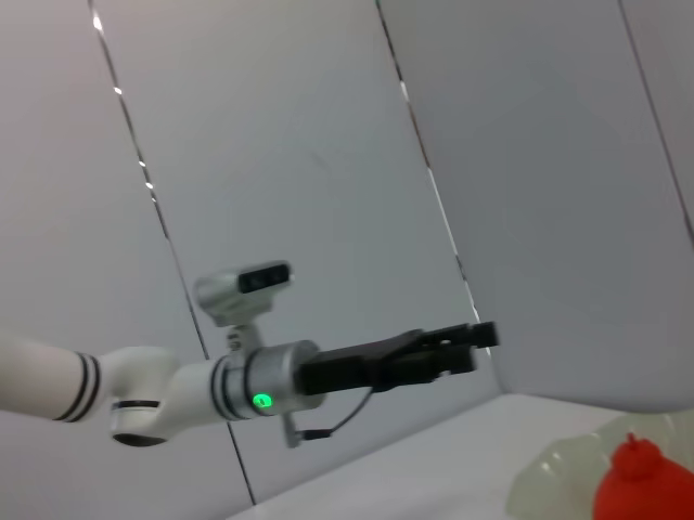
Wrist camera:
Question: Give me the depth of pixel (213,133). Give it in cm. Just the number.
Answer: 88.7

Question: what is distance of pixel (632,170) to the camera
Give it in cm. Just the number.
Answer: 67.9

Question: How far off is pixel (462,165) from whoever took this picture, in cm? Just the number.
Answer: 92.6

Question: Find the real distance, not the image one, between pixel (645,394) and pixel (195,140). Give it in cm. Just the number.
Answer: 63.9

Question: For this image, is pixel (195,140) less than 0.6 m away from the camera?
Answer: Nope

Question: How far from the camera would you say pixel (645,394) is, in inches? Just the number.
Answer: 29.6

